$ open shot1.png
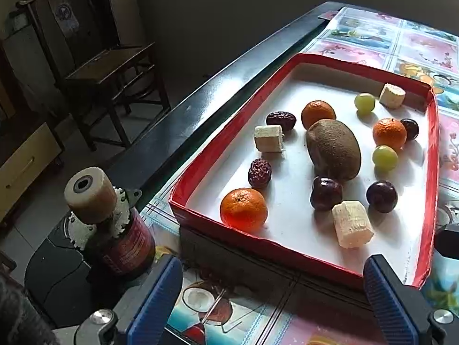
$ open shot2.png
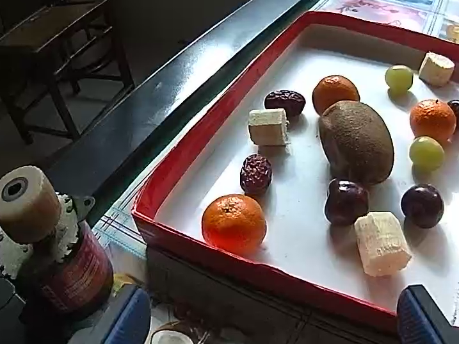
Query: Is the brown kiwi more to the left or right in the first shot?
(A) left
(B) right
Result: B
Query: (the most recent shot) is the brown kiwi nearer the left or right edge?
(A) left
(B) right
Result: B
